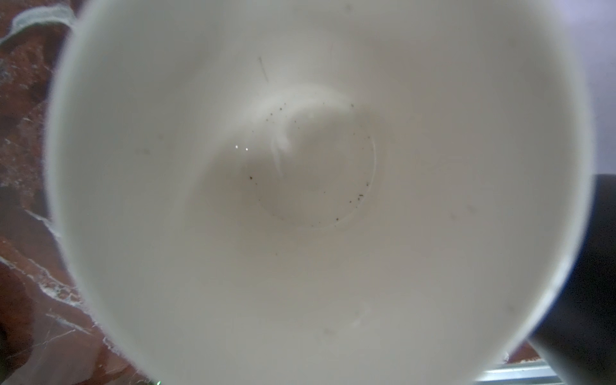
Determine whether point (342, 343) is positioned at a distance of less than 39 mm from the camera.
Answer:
No
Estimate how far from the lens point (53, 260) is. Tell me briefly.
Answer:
The depth is 139 mm.
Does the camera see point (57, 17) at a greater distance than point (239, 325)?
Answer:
Yes
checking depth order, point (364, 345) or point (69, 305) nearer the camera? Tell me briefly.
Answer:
Closer: point (364, 345)
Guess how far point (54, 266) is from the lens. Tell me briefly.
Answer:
Looks like 140 mm.
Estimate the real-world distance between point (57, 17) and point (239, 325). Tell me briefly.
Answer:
Around 161 mm, point to point.
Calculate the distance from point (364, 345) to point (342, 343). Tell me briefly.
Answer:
That's roughly 7 mm.
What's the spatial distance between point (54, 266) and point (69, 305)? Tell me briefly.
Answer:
Close to 29 mm.
